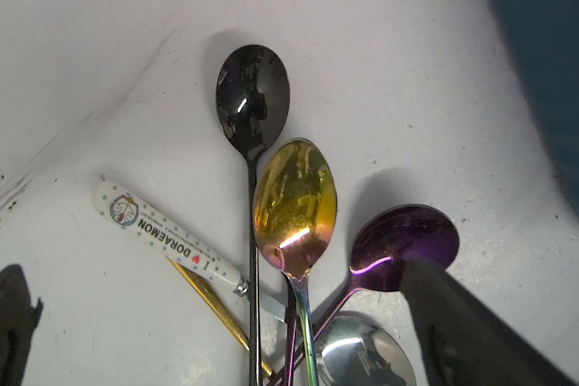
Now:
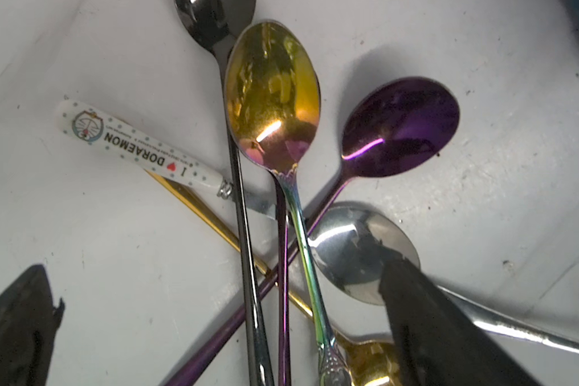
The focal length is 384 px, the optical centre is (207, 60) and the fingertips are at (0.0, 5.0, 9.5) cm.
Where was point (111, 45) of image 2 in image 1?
[152, 134]
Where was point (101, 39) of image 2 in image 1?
[143, 127]
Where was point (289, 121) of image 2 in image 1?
[310, 234]
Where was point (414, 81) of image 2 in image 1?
[421, 209]
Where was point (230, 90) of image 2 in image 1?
[261, 199]
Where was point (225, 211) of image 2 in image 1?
[238, 308]
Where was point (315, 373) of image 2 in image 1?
out of view
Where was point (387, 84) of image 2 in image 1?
[398, 207]
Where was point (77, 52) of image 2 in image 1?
[119, 136]
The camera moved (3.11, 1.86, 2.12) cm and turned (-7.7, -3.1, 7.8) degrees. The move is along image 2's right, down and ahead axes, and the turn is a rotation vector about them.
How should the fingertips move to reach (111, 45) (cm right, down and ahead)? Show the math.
Match in image 1: (152, 134)
Lens distortion: small
Without the rotation = (152, 134) rotated by (7.7, 3.1, -7.8) degrees = (181, 87)
Disparity in x = 181 - 111 = 70 px
Pixels from centre = 181 - 207 = -26 px
Depth = (focal length · move right - pixels from centre · move ahead) / disparity = (384 · 3.11 - (-26) · 2.12) / 70 = (1194.24 - (-55.12)) / 70 = 1249.36 / 70 = 17.8 cm
Right of the camera = (x - centre x) · depth / focal length = (111 - 207) · 17.8 / 384 = -4.5 cm
Down from the camera = (y - centre y) · depth / focal length = (45 - 60) · 17.8 / 384 = -0.7 cm
From the fingertips = (right, down, depth) - fingertips = (-4.5, -0.7, 17.8) - (0.0, 5.0, 9.5) = (-4.5, -5.7, 8.3) cm
Would closing now pinch that exact spot? no
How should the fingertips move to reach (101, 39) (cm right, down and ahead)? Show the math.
Match in image 1: (143, 127)
Lens distortion: small
Without the rotation = (143, 127) rotated by (7.7, 3.1, -7.8) degrees = (171, 81)
Disparity in x = 171 - 101 = 70 px
Pixels from centre = 171 - 207 = -36 px
Depth = (focal length · move right - pixels from centre · move ahead) / disparity = (384 · 3.11 - (-36) · 2.12) / 70 = (1194.24 - (-76.32)) / 70 = 1270.56 / 70 = 18.2 cm
Right of the camera = (x - centre x) · depth / focal length = (101 - 207) · 18.2 / 384 = -5.0 cm
Down from the camera = (y - centre y) · depth / focal length = (39 - 60) · 18.2 / 384 = -1.0 cm
From the fingertips = (right, down, depth) - fingertips = (-5.0, -1.0, 18.2) - (0.0, 5.0, 9.5) = (-5.0, -6.0, 8.7) cm
Would closing now pinch that exact spot? no
